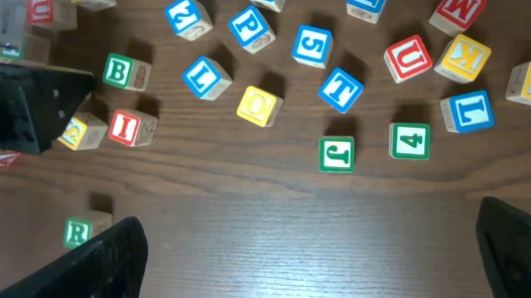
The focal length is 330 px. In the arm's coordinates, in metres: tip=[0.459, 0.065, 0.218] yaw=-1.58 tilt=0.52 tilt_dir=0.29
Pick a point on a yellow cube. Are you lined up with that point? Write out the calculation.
Yellow cube: at (466, 55)
Spot straight below the gripper: (337, 171)
Offset right in the picture: about 0.106 m
Offset up in the picture: about 0.098 m
Picture right, in the arm's axes = (cos(yaw), sin(yaw)) = (cos(-1.58), sin(-1.58)) = (-0.009, -1.000)
Picture up, in the arm's axes = (-sin(yaw), cos(yaw)) = (1.000, -0.009)
Move = offset right * picture right + offset up * picture up = 0.106 * (-0.009, -1.000) + 0.098 * (1.000, -0.009) = (0.097, -0.107) m
Goal = tip + move = (0.459, 0.065) + (0.097, -0.107) = (0.556, -0.042) m
Length of the move = sqrt(0.097^2 + (-0.107)^2) = 0.144 m
Lined up (within 0.02 m)? 0.144 >= 0.02, so no
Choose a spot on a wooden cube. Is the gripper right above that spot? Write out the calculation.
Wooden cube: at (134, 124)
Spot straight below the gripper: (337, 171)
Offset right in the picture: about -0.197 m
Offset up in the picture: about 0.041 m
Picture right, in the arm's axes = (cos(yaw), sin(yaw)) = (cos(-1.58), sin(-1.58)) = (-0.009, -1.000)
Picture up, in the arm's axes = (-sin(yaw), cos(yaw)) = (1.000, -0.009)
Move = offset right * picture right + offset up * picture up = -0.197 * (-0.009, -1.000) + 0.041 * (1.000, -0.009) = (0.043, 0.197) m
Goal = tip + move = (0.459, 0.065) + (0.043, 0.197) = (0.502, 0.262) m
Length of the move = sqrt(0.043^2 + 0.197^2) = 0.202 m
Lined up (within 0.02 m)? 0.202 >= 0.02, so no
